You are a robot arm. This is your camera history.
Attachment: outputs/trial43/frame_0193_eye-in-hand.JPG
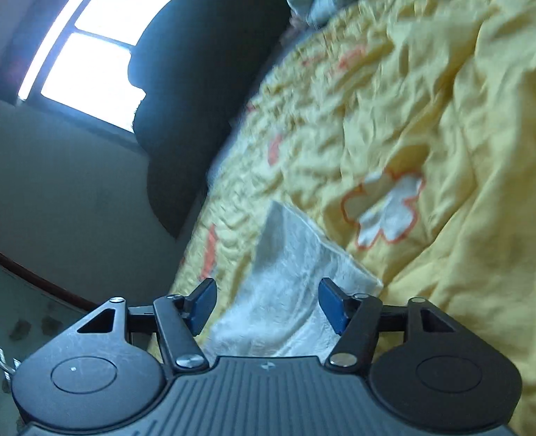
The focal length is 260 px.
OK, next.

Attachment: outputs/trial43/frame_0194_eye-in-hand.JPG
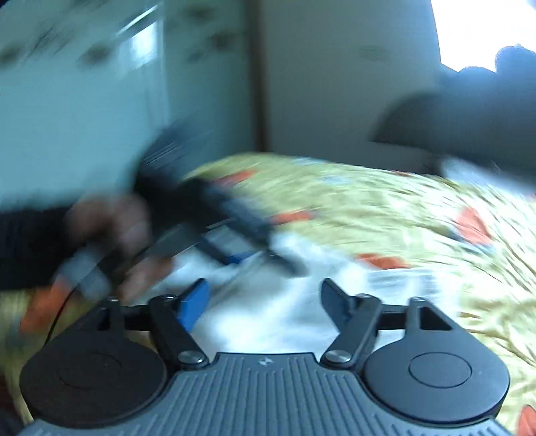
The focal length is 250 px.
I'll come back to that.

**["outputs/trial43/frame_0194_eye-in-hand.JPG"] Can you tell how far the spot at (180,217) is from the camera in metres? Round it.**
0.2

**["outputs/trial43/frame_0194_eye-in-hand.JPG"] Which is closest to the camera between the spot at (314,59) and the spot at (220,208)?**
spot at (220,208)

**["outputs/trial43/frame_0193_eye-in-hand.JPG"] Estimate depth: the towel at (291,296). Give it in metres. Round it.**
0.2

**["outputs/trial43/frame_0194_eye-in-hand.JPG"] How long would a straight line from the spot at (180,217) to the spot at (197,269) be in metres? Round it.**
0.1

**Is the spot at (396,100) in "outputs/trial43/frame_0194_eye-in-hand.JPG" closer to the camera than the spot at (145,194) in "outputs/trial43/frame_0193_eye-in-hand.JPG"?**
yep

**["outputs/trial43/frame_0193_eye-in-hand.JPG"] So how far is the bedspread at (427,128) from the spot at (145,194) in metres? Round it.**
1.5

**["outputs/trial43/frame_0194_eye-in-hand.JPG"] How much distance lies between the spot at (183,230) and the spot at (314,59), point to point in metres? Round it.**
1.5

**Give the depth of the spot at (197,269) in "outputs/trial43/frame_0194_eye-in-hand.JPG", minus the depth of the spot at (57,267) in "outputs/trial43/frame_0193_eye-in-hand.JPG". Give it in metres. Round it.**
-1.1

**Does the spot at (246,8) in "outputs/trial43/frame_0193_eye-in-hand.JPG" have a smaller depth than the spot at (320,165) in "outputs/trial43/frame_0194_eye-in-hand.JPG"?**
nope

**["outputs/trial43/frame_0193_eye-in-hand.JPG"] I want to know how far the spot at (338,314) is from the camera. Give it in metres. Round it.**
0.1

